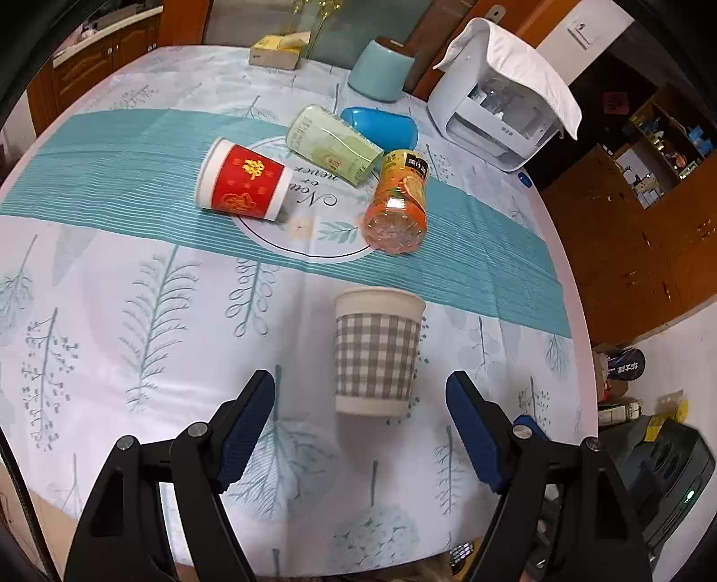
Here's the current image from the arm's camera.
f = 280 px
Prompt: In image pixels, stepping by dx = x of the red cup at (237, 180) minus x of the grey-and-white checked paper cup at (377, 320) moves you which way, left or right?
Response: left

Prompt: Suppose a fan blew on the red cup at (237, 180) from the side that faces the centre of the picture. Which way would it get pushed, left or right?
Response: left

